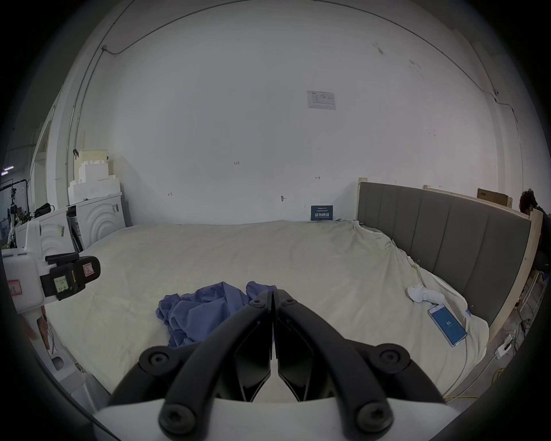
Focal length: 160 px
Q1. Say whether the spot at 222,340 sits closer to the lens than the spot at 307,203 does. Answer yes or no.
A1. yes

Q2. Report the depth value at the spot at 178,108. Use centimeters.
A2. 101.9 cm

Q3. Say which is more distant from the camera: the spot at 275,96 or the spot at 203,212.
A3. the spot at 203,212

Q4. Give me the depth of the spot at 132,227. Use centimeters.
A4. 109.4 cm

